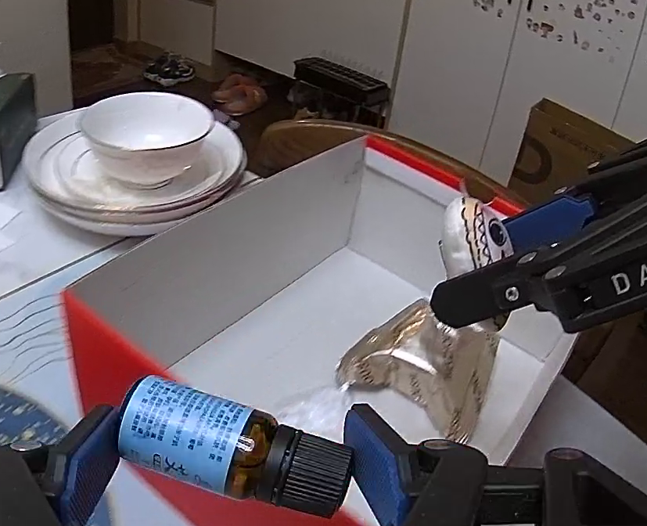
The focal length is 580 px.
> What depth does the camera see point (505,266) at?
About 197 millimetres.
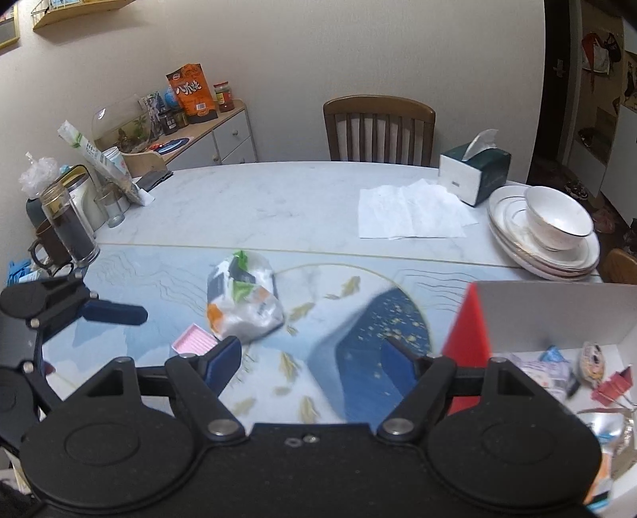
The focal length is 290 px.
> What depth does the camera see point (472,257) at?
About 374 millimetres.
